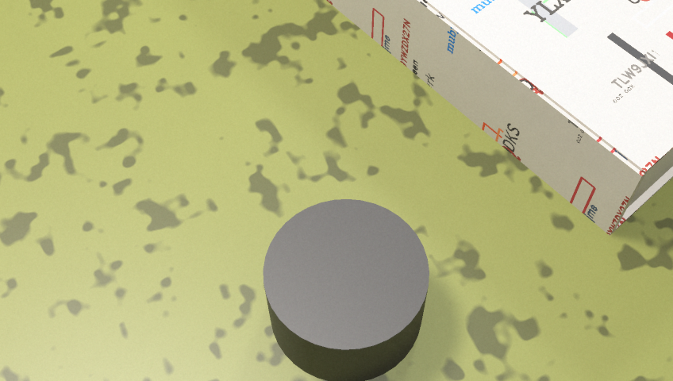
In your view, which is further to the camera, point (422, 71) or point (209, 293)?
point (422, 71)

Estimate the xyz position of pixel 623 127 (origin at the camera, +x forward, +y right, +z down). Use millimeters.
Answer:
(216, 70, -15)

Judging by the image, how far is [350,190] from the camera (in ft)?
0.800

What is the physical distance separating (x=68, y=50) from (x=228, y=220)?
0.079 meters

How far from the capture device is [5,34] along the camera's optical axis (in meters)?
0.273

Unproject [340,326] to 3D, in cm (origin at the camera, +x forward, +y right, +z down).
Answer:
(19.9, 0.1, 3.0)

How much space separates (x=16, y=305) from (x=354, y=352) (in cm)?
9.1

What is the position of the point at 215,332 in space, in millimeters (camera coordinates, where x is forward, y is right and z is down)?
(223, -30, 36)

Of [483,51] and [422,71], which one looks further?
[422,71]

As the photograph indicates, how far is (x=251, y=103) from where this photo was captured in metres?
0.259

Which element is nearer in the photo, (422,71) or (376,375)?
(376,375)

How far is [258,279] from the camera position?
0.230 metres

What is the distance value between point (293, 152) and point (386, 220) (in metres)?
0.048

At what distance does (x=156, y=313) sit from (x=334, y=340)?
0.053 metres

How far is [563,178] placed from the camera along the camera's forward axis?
9.30 inches

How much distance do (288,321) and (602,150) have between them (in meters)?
0.086

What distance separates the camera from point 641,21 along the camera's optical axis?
23.3 cm

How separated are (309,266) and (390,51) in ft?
0.289

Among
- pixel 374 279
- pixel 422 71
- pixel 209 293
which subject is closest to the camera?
pixel 374 279

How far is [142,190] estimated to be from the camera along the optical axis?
24.4cm

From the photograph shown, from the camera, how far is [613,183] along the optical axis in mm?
220

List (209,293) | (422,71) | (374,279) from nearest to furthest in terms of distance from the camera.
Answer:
(374,279) → (209,293) → (422,71)

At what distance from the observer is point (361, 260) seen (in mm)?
207
